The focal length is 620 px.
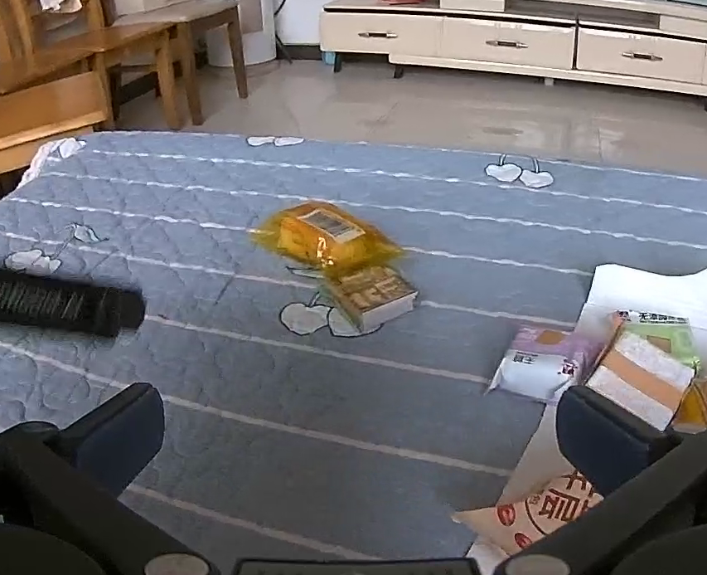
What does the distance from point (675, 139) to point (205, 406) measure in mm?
2169

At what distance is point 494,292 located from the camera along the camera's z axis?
0.408 m

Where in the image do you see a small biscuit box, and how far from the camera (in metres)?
[375,295], 0.392 metres

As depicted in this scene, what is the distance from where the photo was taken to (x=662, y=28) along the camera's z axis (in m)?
2.176

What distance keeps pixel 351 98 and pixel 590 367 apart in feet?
7.559

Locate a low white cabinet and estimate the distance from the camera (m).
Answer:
[562, 36], 2.299 m

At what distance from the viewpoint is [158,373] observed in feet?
1.165

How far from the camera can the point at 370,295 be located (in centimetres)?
39.2

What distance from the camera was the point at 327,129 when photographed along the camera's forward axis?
7.081ft

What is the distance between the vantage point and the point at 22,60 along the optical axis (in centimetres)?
165.8

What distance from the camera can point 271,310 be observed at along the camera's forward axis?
15.90 inches

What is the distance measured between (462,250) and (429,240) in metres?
0.029

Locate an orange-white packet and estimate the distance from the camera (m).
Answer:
(641, 372), 0.304 m

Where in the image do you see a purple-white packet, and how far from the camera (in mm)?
(541, 362), 333 mm

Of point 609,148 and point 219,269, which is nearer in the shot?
point 219,269

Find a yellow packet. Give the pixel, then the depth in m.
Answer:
[326,233], 0.433 m

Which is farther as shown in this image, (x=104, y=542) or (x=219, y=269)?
(x=219, y=269)

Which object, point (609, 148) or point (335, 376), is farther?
point (609, 148)

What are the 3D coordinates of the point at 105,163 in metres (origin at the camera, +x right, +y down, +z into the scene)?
(-0.278, -0.136, 0.646)

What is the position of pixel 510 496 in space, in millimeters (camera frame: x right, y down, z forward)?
(71, 97, 269)

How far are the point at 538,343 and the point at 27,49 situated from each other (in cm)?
197.0

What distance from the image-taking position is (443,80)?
2644 mm
